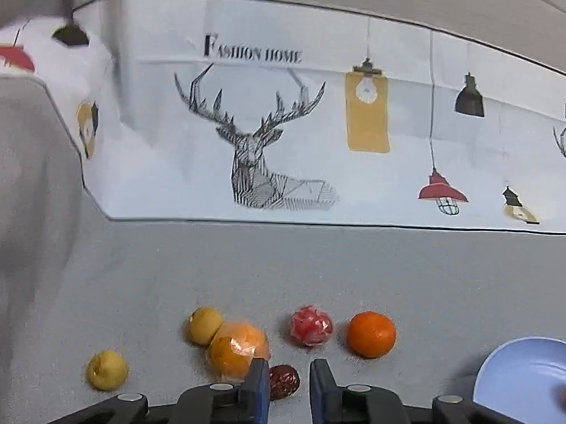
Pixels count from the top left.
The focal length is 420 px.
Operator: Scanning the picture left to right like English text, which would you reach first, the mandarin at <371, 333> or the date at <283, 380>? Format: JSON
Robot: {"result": "the date"}
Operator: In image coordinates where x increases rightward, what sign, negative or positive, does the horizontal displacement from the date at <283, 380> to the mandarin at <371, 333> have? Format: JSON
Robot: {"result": "positive"}
